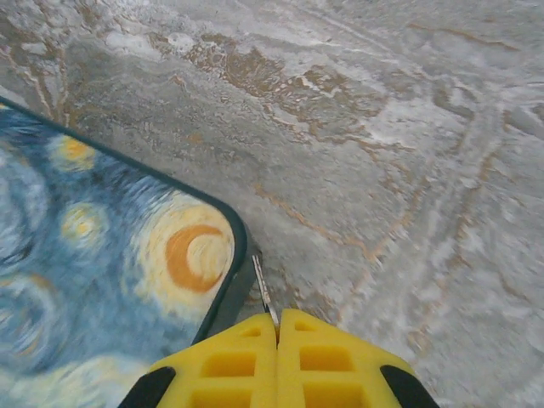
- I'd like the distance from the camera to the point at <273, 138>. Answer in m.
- 0.188 metres
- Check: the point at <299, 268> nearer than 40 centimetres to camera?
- yep
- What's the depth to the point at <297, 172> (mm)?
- 183 millimetres
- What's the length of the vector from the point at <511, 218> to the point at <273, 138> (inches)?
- 5.3 inches
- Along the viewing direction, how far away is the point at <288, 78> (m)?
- 0.195 metres
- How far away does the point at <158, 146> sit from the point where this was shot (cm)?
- 18.9 centimetres
